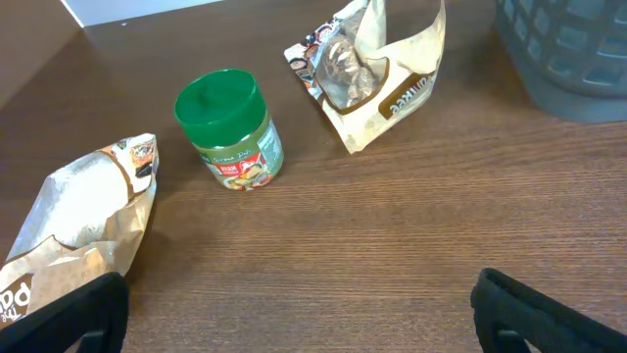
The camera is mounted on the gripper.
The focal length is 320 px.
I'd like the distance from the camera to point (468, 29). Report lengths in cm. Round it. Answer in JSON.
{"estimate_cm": 37}
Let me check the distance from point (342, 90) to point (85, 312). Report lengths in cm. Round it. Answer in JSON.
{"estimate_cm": 29}
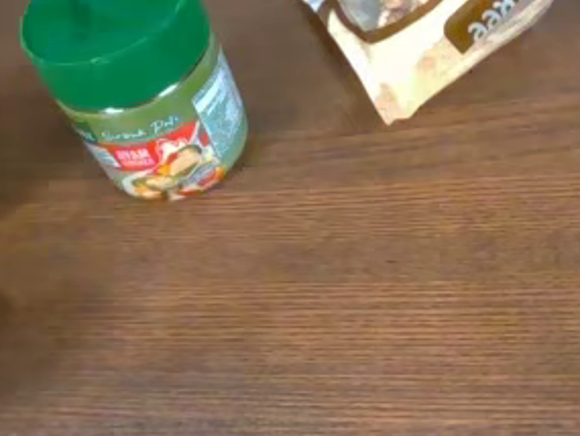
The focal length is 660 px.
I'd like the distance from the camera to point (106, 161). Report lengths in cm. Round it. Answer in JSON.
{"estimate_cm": 27}
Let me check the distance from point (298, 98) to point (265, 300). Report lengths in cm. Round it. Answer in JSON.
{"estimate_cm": 10}
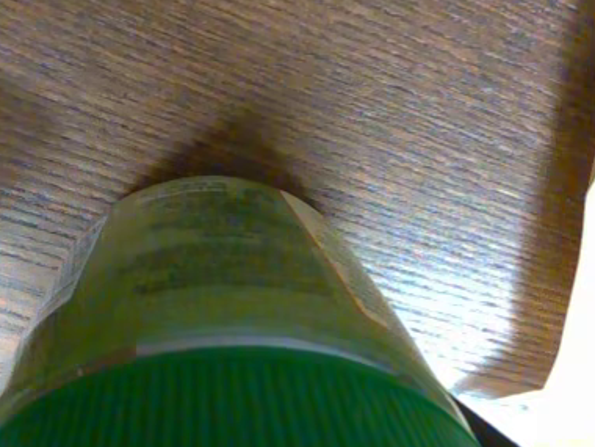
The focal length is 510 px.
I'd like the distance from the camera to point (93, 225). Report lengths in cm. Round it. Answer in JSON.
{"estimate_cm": 10}
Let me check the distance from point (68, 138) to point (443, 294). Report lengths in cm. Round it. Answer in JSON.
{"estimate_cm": 9}
